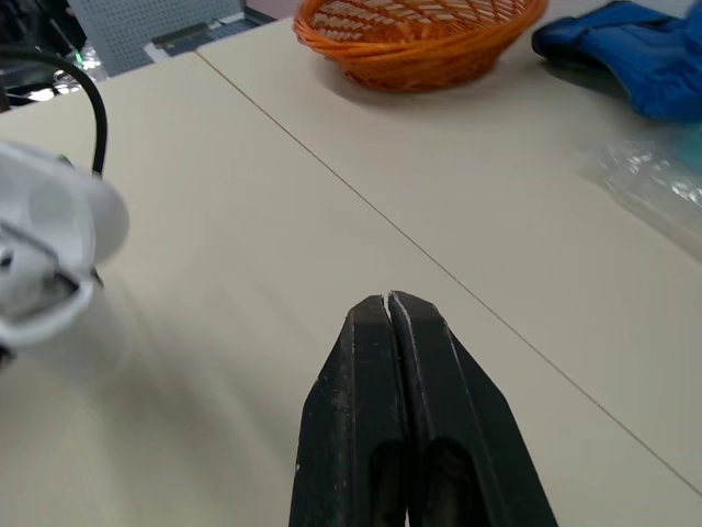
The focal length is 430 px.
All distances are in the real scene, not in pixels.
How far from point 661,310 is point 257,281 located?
0.894 ft

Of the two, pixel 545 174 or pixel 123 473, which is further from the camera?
pixel 545 174

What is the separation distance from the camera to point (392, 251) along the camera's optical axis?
32.6 cm

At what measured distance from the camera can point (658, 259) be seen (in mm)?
301

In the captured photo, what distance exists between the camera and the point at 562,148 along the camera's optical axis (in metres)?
0.396

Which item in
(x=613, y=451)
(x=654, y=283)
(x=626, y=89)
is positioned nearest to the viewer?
(x=613, y=451)

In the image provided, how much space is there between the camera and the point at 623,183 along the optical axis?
35.2 centimetres

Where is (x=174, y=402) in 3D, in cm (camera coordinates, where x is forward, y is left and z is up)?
(24.9, 10.5, -7.9)

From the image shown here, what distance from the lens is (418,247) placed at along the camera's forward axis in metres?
0.327

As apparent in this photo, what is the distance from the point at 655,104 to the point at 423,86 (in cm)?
22.5

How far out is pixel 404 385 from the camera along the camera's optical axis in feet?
0.220

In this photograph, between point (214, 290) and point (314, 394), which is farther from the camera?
point (214, 290)

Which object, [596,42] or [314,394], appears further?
[596,42]

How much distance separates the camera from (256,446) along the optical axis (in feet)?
0.750

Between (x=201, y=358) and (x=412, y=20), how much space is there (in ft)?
1.762

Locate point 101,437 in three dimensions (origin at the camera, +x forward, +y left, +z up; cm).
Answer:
(23.7, 14.2, -9.6)

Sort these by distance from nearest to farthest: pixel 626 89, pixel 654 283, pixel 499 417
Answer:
pixel 499 417 → pixel 654 283 → pixel 626 89

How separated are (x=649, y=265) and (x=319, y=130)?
0.323 metres

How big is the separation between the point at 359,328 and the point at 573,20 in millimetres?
540

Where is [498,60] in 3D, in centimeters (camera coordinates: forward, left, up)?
(52.2, -17.7, 25.3)

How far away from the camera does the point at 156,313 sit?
0.972ft

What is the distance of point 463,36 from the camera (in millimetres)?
412

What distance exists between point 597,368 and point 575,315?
38mm
